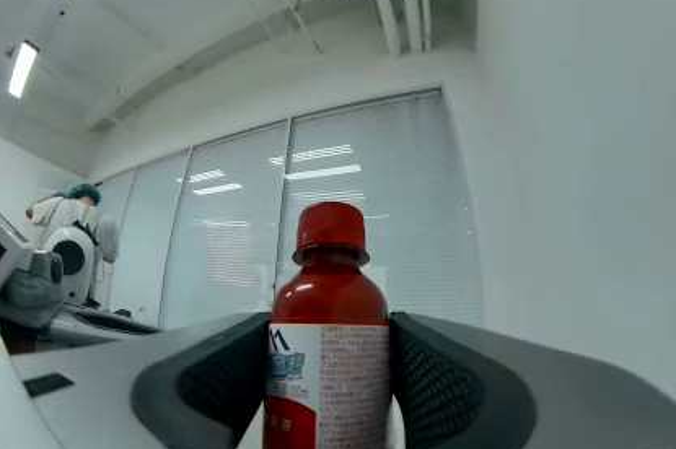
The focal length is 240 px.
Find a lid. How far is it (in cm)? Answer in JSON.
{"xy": [328, 223], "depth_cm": 10.4}
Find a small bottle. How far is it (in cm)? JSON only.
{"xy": [328, 389], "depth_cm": 7.7}
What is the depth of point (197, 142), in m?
2.098
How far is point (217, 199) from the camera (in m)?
1.786
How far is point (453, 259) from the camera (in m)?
1.100
